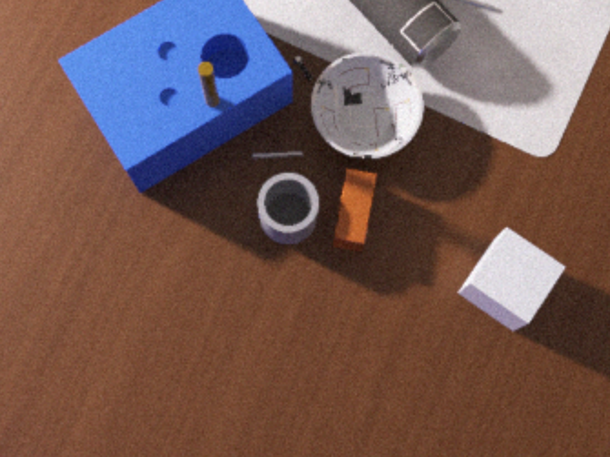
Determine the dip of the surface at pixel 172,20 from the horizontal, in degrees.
0°
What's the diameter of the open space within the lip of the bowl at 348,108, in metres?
0.084 m
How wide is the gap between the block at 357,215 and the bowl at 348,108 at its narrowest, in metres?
0.010 m
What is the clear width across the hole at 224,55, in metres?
0.037 m
